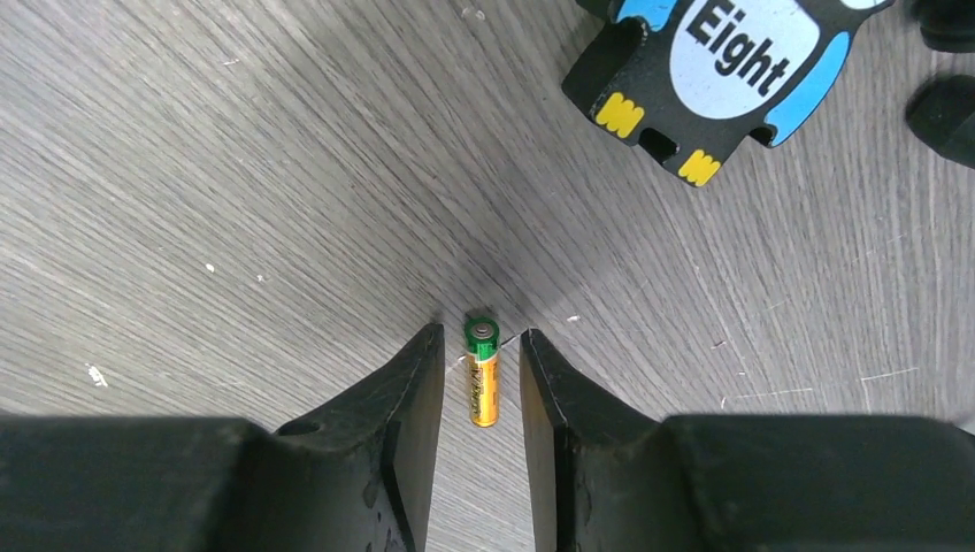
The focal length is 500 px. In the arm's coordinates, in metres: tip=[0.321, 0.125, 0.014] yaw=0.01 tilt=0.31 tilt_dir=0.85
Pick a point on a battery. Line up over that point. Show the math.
Battery: pixel (482, 330)
Spot straight below the gripper: (480, 334)
Offset right in the image ≈ 0.000 m
Offset up in the image ≈ 0.002 m
Image right, in the arm's axes = (cos(yaw), sin(yaw)) = (cos(0.01), sin(0.01)) = (1.000, 0.010)
Image up, in the arm's axes = (-sin(yaw), cos(yaw)) = (-0.010, 1.000)
Move = offset right · image right + offset up · image up = 0.000 · (1.000, 0.010) + 0.002 · (-0.010, 1.000) = (0.000, 0.002) m
Target = tip + move = (0.321, 0.125) + (0.000, 0.002) = (0.321, 0.127) m
Distance to move = √(0.000² + 0.002²) = 0.002 m
Lined up before the move (within 0.02 m)? 0.002 < 0.02, so yes
